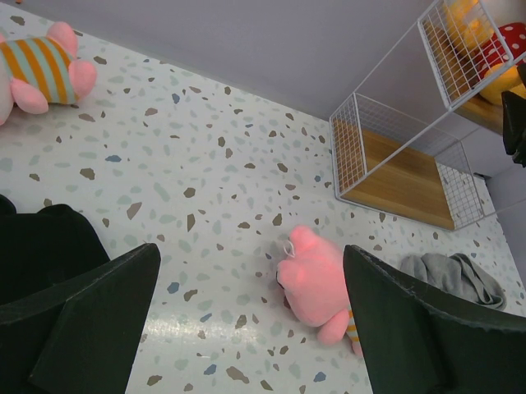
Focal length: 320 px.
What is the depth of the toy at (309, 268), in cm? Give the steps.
Actual size: about 15.5 cm
Opposite edges: (301, 226), (325, 343)
Apparent size = sqrt((325 - 301)^2 + (343 - 226)^2) = 119 px
Distance = focal length * actual size / apparent size = 320 * 15.5 / 119 = 41.7 cm
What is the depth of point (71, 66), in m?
0.391
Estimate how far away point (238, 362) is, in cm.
38.2
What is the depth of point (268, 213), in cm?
49.9
